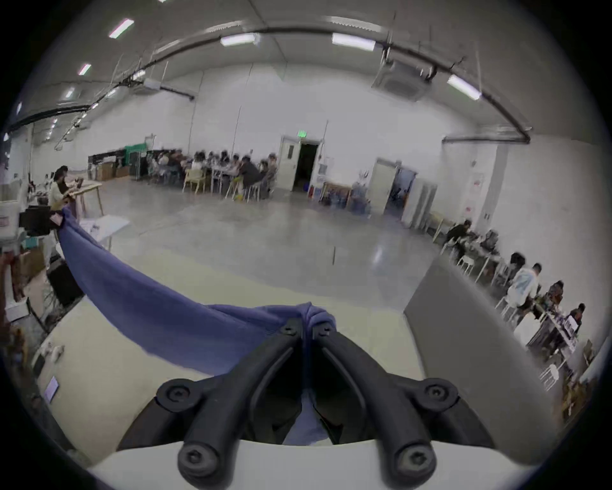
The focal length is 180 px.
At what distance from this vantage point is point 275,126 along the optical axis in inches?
227.67

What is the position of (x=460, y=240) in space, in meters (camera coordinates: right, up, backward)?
(3.859, 0.118, -3.448)

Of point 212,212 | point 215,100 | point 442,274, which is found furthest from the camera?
point 215,100

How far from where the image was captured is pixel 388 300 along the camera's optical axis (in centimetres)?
203.7

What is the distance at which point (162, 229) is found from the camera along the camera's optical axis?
234.0 cm

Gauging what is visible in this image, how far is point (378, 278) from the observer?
98.02 inches

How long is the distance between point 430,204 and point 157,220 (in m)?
7.527

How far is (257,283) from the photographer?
1111 mm

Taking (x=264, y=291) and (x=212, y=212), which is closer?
(x=264, y=291)

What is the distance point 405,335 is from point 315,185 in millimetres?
6212

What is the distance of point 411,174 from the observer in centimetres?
604.2

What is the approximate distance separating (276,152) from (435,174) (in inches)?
247.49

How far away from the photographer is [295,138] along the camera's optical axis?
5.917m

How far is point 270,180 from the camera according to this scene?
503.5 cm

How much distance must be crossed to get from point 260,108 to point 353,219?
17.823ft

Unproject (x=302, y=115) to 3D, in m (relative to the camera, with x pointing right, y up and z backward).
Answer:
(-0.134, 4.707, -5.525)

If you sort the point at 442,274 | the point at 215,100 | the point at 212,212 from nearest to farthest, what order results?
the point at 442,274 < the point at 212,212 < the point at 215,100

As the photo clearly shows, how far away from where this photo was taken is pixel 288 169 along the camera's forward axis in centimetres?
645.5

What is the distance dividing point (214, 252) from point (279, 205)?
9.604ft

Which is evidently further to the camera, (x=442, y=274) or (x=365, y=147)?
(x=365, y=147)

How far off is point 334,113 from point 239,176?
4192 mm

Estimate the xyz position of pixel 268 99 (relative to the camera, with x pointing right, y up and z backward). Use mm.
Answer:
(-1405, 5529, -5313)
